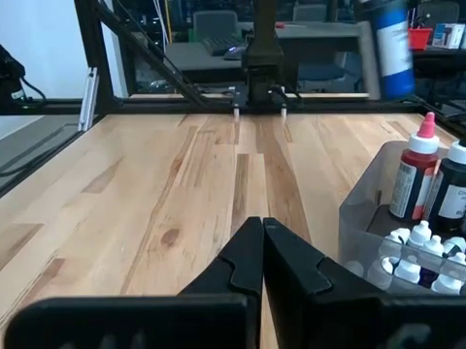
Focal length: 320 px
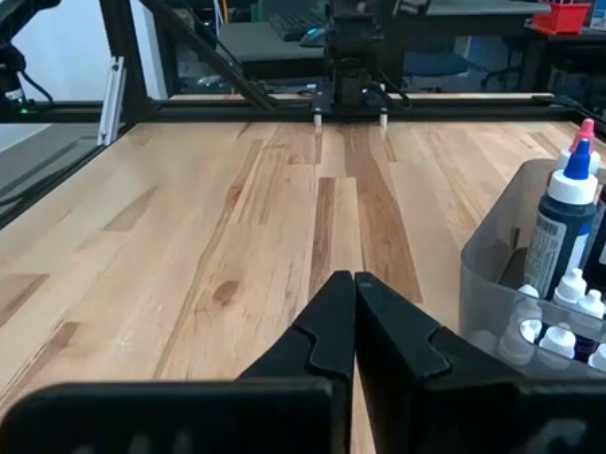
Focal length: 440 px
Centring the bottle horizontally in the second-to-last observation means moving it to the left.
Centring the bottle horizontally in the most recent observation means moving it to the left.
